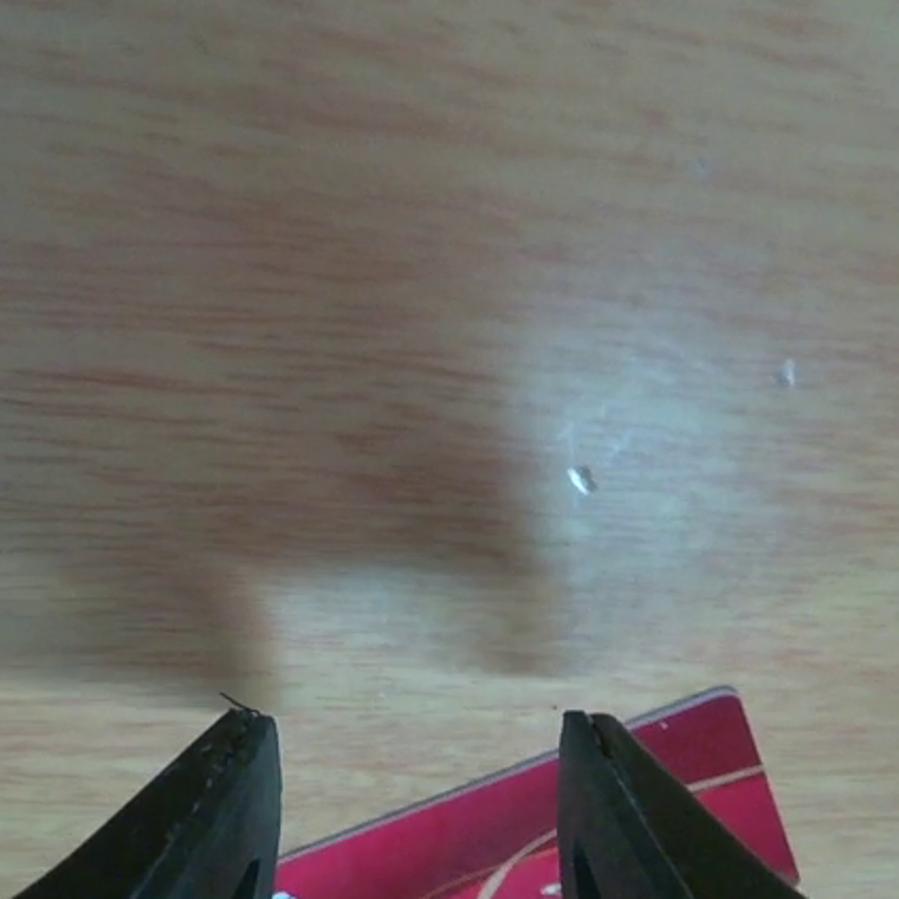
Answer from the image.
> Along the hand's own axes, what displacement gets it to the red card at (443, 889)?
4 millimetres right, 42 millimetres down and 15 millimetres forward
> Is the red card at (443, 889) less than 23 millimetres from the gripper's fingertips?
No
